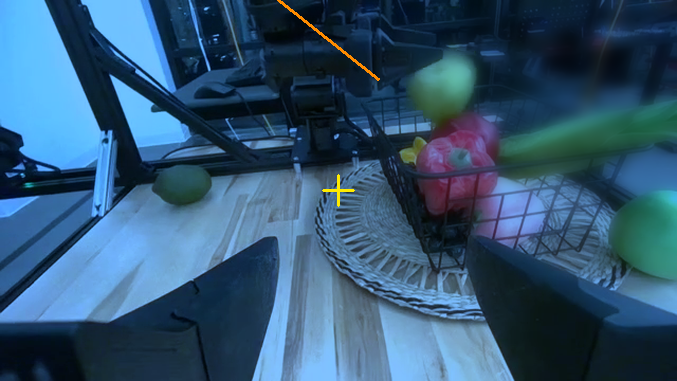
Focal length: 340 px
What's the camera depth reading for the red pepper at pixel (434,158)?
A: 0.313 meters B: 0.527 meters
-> A
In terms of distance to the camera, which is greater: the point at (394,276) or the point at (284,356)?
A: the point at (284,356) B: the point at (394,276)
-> B
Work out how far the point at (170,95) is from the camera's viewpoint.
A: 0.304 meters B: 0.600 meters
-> B
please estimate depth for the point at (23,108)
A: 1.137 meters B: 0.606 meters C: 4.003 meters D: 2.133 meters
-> D
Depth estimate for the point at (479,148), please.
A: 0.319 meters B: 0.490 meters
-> A
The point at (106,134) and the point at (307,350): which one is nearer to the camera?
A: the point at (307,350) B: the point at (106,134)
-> A
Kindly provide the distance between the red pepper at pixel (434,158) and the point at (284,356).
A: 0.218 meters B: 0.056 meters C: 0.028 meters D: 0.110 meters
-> A
